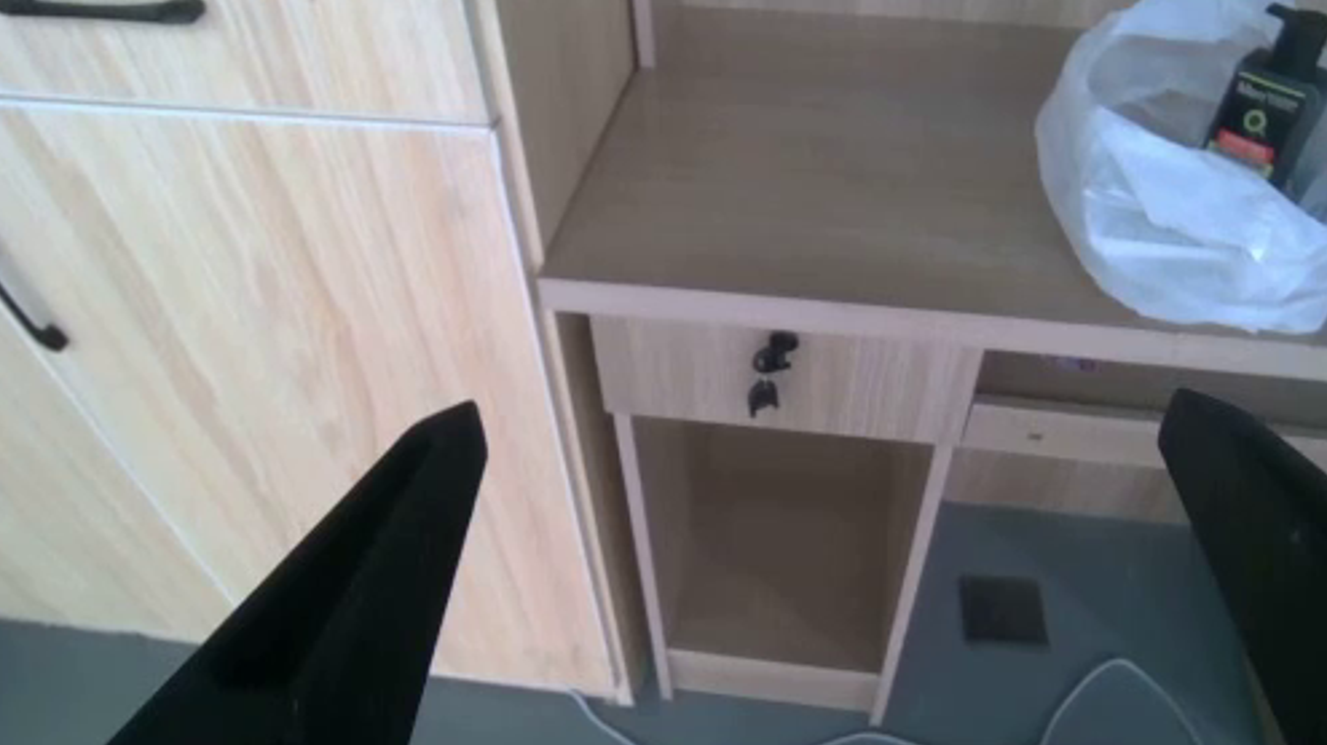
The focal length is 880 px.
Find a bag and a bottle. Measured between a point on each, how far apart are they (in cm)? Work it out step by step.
Bag: at (1205, 250), depth ≈ 54.8 cm
Bottle: at (1282, 87), depth ≈ 63.0 cm
Difference across the image ≈ 17.1 cm
Depth difference = 63.0 − 54.8 = 8.2 cm
Total distance = √(difference across the image² + depth difference²) = √(17.1² + 8.2²) = 19.0 cm
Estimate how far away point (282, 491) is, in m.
0.83
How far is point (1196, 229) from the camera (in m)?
0.54
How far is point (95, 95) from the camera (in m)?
0.56
